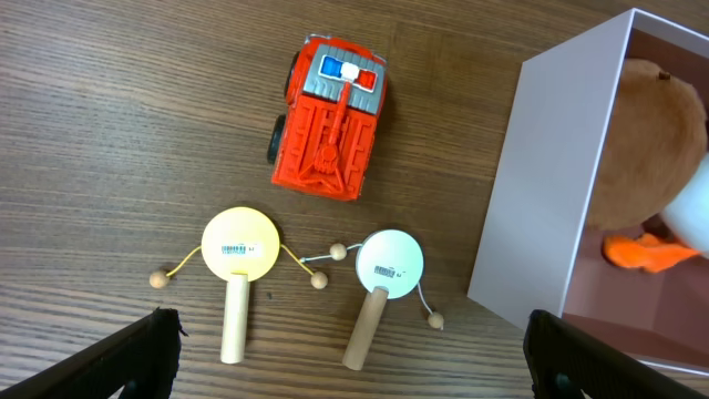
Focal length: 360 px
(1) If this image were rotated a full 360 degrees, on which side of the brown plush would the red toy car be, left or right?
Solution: left
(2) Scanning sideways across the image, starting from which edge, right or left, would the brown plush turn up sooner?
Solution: right
